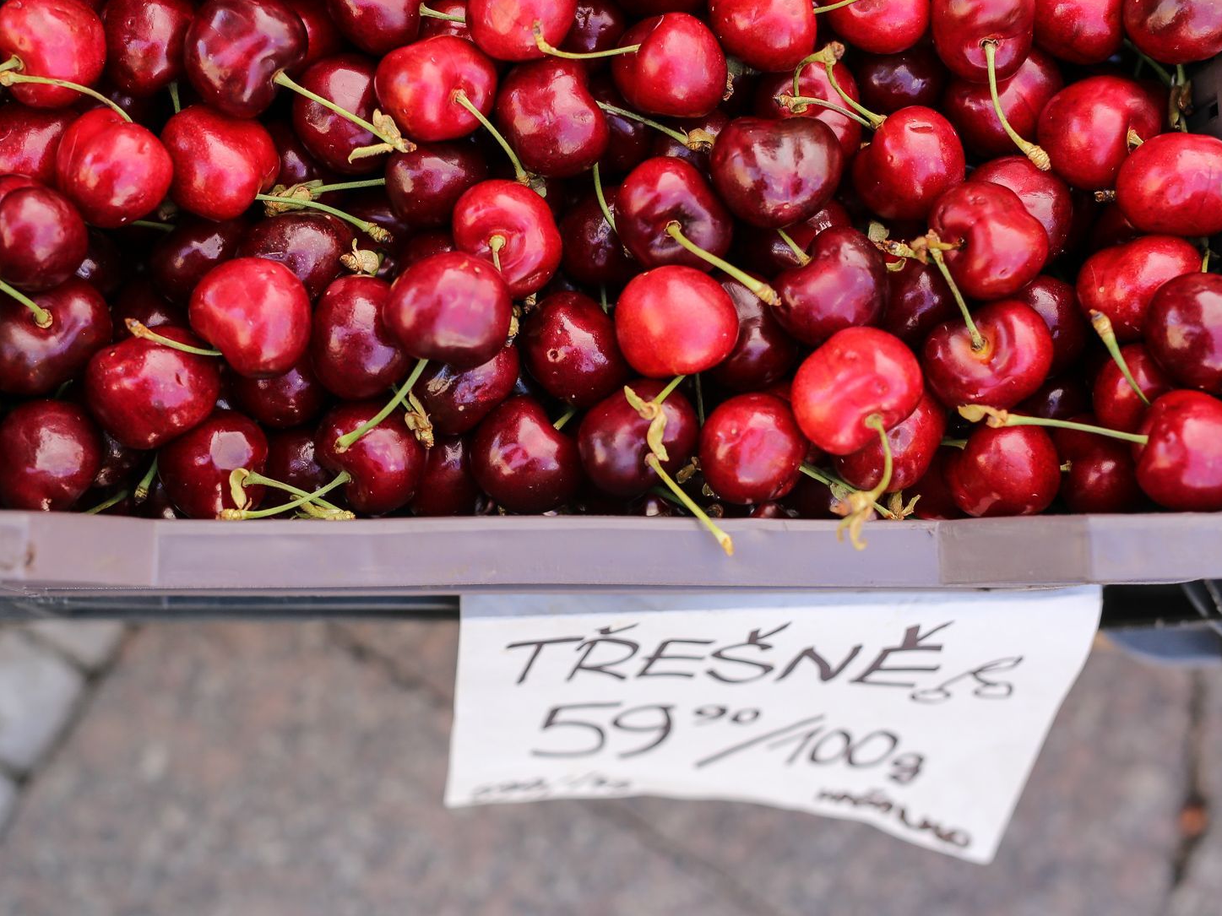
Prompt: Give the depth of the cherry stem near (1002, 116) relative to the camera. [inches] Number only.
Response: 13.3

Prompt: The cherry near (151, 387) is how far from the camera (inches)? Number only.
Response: 12.8

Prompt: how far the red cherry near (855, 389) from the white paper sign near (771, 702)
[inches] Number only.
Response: 3.5

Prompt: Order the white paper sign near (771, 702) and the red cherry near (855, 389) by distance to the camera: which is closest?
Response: red cherry

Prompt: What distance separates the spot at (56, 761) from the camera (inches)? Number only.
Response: 20.2

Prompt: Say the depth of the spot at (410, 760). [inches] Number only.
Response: 20.2

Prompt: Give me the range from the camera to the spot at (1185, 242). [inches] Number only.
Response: 13.3

